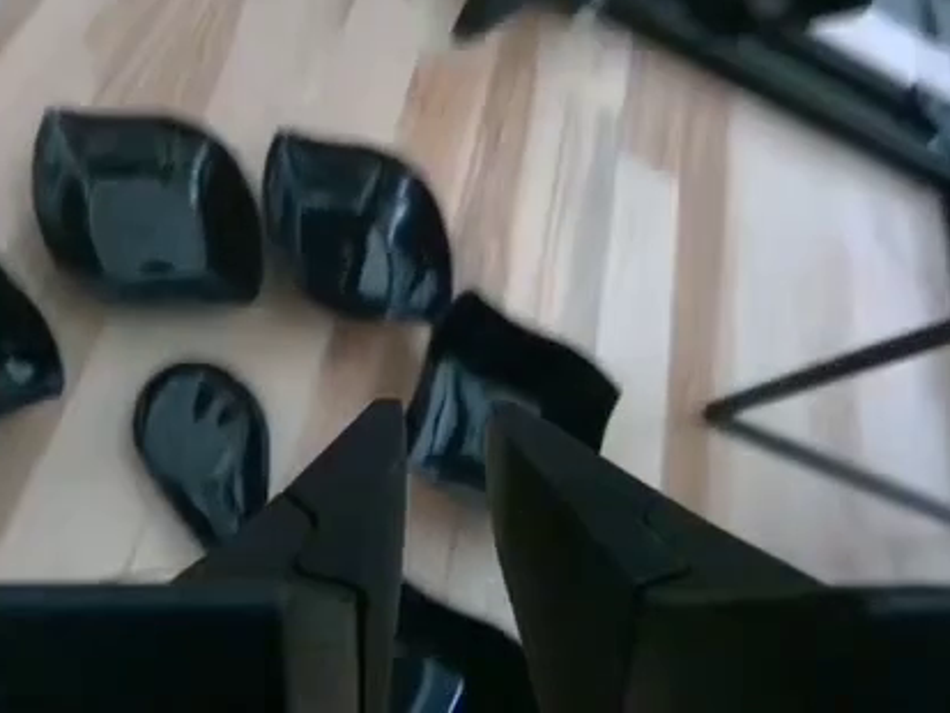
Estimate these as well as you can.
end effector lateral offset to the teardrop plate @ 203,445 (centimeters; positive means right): -7.5
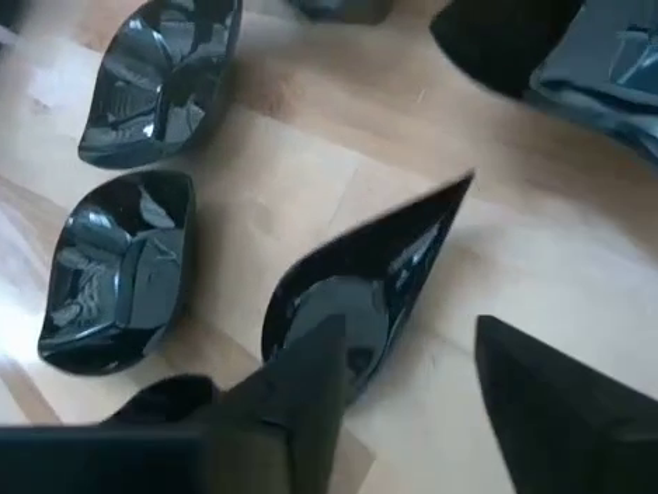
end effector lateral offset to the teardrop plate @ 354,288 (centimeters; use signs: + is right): -1.4
